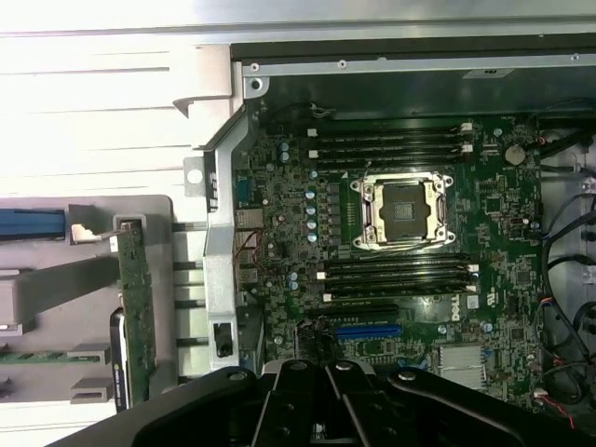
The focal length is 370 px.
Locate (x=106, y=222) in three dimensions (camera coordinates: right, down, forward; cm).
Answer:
(-19.3, -0.6, 36.9)

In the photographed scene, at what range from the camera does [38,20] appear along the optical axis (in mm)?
364

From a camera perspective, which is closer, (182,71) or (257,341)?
(182,71)

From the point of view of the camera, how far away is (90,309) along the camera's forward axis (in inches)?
14.55

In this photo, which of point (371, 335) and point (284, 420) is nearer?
point (284, 420)

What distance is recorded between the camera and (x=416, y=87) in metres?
0.26

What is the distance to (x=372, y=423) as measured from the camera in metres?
0.08

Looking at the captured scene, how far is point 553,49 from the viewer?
212mm

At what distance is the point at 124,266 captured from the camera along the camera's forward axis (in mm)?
294

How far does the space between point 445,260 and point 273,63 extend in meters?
0.26

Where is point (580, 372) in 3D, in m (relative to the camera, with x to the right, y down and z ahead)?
(0.277, 0.141, 0.355)

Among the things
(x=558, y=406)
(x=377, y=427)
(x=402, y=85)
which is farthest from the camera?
(x=558, y=406)

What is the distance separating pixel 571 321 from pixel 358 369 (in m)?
0.38

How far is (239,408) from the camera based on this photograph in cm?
9.6

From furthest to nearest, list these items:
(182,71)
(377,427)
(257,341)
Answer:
1. (257,341)
2. (182,71)
3. (377,427)

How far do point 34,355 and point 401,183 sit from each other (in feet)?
1.31

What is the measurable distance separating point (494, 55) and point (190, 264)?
0.31 metres

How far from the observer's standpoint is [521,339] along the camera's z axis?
37.0 cm

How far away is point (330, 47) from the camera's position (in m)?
0.21

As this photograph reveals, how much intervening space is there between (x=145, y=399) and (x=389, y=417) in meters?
0.31

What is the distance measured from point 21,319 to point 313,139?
264 mm

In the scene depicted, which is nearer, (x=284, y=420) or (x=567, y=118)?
(x=284, y=420)

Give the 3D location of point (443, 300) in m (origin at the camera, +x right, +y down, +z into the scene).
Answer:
(0.147, 0.073, 0.367)
